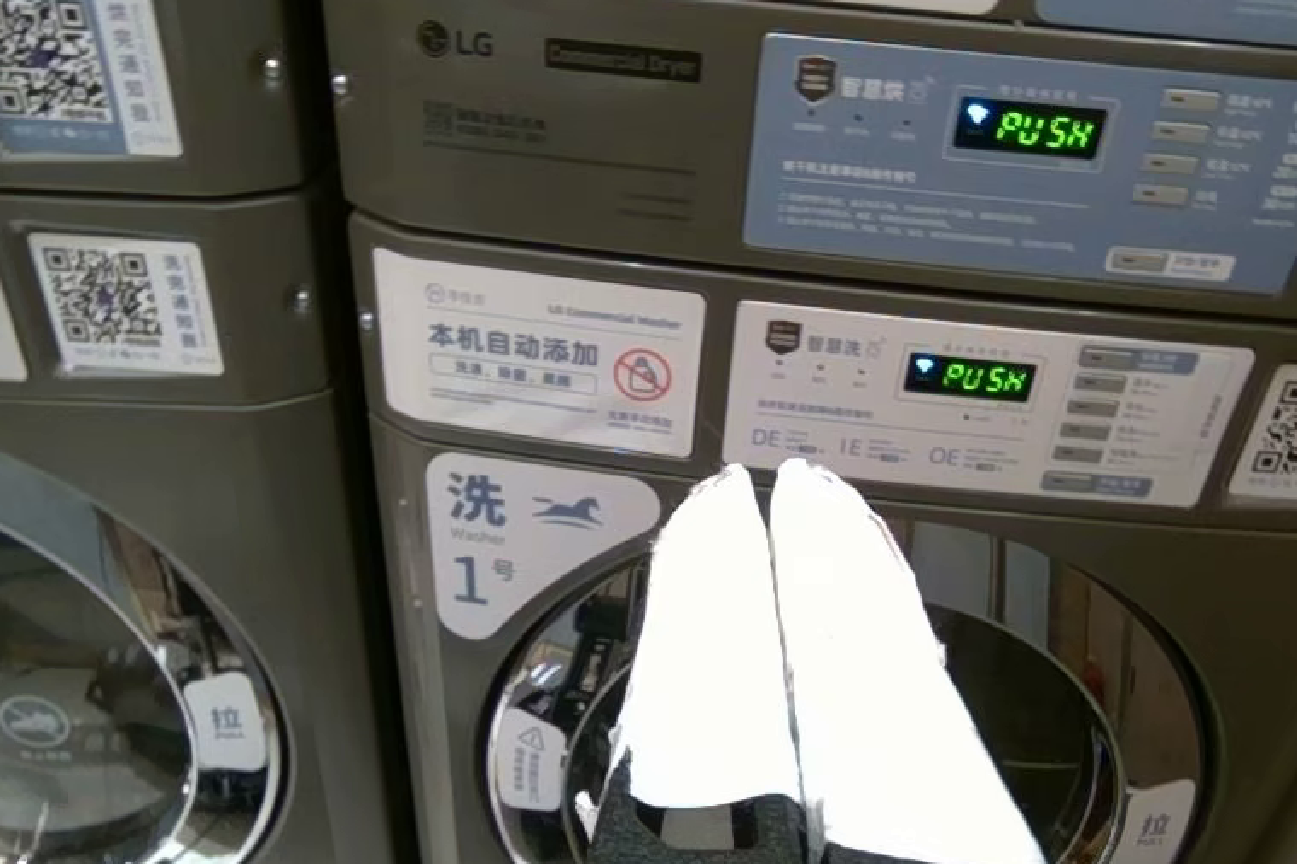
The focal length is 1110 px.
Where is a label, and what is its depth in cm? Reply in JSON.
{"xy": [543, 357], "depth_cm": 64.3}
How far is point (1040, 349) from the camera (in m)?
0.604
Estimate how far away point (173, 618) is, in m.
0.815
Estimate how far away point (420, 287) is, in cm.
63.0
